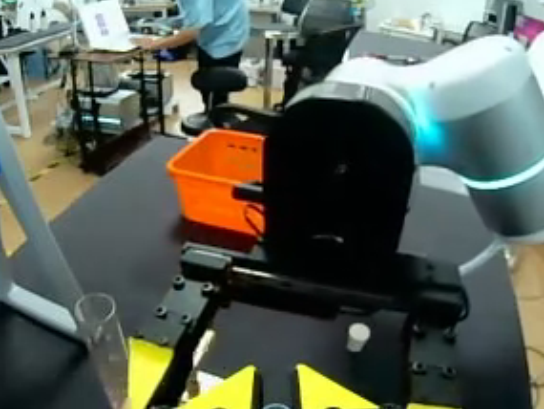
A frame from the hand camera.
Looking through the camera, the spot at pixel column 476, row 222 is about 0.638 m away.
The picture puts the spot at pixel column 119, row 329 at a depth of 0.183 m.
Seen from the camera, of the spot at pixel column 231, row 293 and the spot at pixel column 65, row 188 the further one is the spot at pixel column 65, row 188.
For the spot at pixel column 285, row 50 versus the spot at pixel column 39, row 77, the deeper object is the spot at pixel column 39, row 77.
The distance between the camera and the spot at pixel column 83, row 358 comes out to 0.374 m.
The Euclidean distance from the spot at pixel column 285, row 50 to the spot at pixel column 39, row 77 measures 3.068 m.
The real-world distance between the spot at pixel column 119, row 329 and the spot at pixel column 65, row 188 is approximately 2.220 m.
